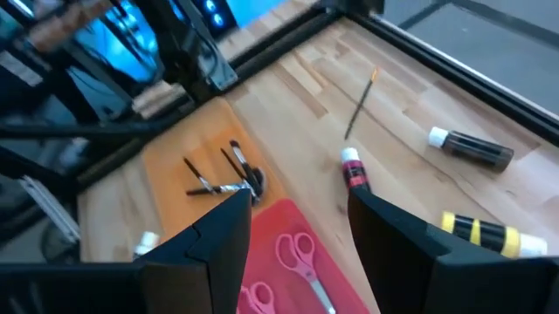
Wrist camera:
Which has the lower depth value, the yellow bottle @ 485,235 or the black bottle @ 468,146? the yellow bottle
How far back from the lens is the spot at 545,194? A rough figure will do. 14 inches
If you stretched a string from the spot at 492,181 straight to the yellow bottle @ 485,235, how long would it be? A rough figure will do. 4 inches
